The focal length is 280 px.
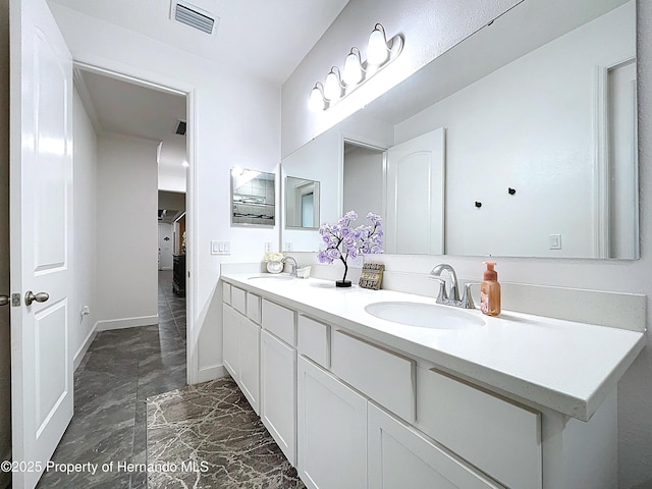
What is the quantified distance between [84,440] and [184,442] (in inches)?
22.0

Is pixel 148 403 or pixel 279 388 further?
pixel 148 403

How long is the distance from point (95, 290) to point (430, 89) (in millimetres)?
4063

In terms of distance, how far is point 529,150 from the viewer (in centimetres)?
95

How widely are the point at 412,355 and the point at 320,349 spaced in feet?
1.38

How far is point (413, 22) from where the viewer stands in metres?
1.36

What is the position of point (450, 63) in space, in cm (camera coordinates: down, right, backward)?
(-77, 53, -120)

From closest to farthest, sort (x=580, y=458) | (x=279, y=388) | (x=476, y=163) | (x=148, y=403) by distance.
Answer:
(x=580, y=458)
(x=476, y=163)
(x=279, y=388)
(x=148, y=403)

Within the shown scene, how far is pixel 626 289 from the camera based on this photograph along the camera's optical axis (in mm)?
758

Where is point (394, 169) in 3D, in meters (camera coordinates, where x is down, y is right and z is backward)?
(-0.39, 0.36, -1.46)

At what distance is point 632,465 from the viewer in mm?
733

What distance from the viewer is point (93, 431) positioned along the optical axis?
1592 mm

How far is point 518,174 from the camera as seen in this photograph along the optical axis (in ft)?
3.21

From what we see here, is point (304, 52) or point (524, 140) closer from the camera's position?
point (524, 140)

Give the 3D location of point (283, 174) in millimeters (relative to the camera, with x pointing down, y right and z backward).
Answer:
(-628, -380, -2533)

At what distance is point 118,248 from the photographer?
358 cm

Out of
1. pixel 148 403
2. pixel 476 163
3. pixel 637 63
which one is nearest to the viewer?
pixel 637 63

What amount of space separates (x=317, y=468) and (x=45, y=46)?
2213mm

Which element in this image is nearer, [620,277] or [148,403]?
[620,277]

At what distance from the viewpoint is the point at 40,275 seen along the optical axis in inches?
50.2

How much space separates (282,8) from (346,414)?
223cm

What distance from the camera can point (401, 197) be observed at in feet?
4.67

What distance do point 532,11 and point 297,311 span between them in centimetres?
135
